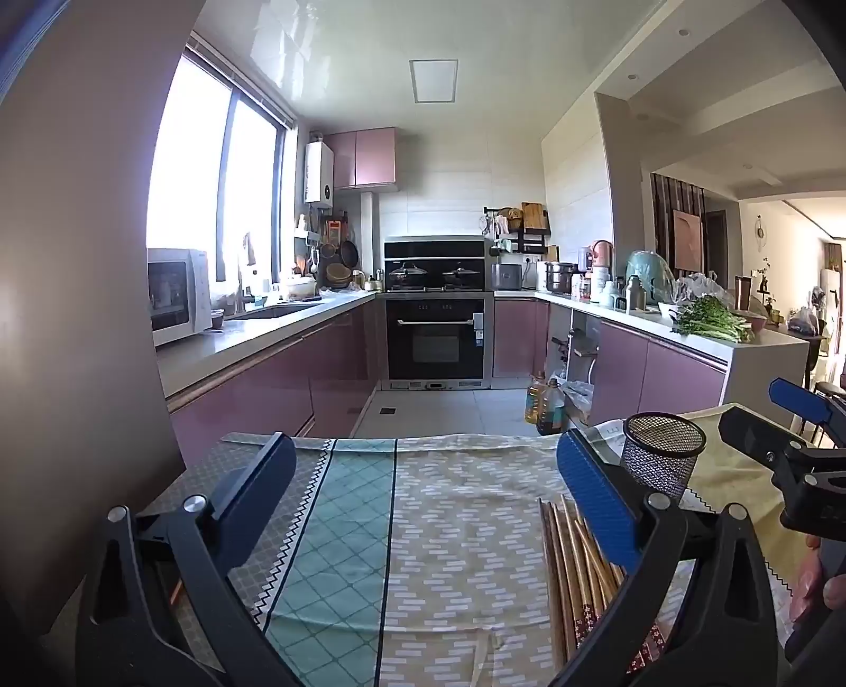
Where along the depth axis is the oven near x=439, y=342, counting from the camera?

Somewhere near 2.56 metres.

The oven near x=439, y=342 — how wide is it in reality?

Just about 0.83 metres.

